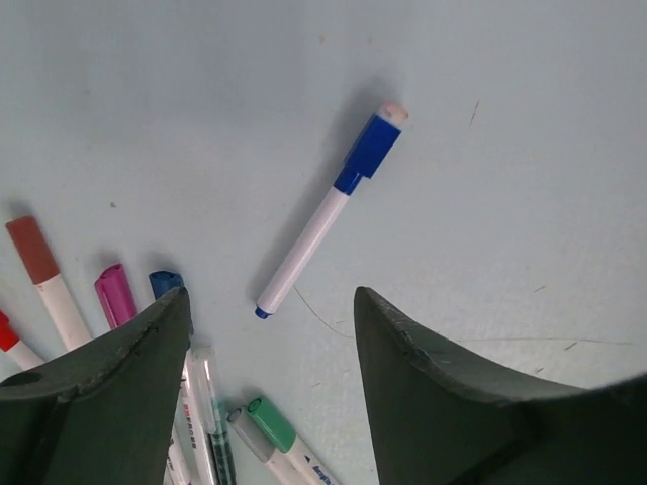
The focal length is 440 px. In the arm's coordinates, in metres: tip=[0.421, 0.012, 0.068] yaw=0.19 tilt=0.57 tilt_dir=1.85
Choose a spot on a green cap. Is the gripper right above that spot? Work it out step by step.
Green cap: pixel (271, 421)
Where the gripper would land: (280, 245)
Gap right in the image ≈ -0.004 m
Gap up in the image ≈ -0.097 m
Image right, in the arm's axes = (cos(yaw), sin(yaw)) = (cos(0.19), sin(0.19)) = (0.982, 0.189)
Image up, in the arm's axes = (-sin(yaw), cos(yaw)) = (-0.189, 0.982)
Move = gap right × image right + gap up × image up = -0.004 × (0.982, 0.189) + (-0.097) × (-0.189, 0.982) = (0.014, -0.096) m
New position = tip + move = (0.421, 0.012) + (0.014, -0.096) = (0.435, -0.084) m
Length of the move = √(0.014² + (-0.096)²) = 0.097 m
Lined up (within 0.02 m)? 0.097 ≥ 0.02, so no
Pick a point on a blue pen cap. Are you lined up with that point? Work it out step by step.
Blue pen cap: pixel (381, 131)
Where the gripper would land: (280, 245)
Gap right in the image ≈ 0.041 m
Gap up in the image ≈ 0.052 m
Image right, in the arm's axes = (cos(yaw), sin(yaw)) = (cos(0.19), sin(0.19)) = (0.982, 0.189)
Image up, in the arm's axes = (-sin(yaw), cos(yaw)) = (-0.189, 0.982)
Move = gap right × image right + gap up × image up = 0.041 × (0.982, 0.189) + 0.052 × (-0.189, 0.982) = (0.030, 0.059) m
New position = tip + move = (0.421, 0.012) + (0.030, 0.059) = (0.451, 0.071) m
Length of the move = √(0.030² + 0.059²) = 0.066 m
Lined up (within 0.02 m)? 0.066 ≥ 0.02, so no
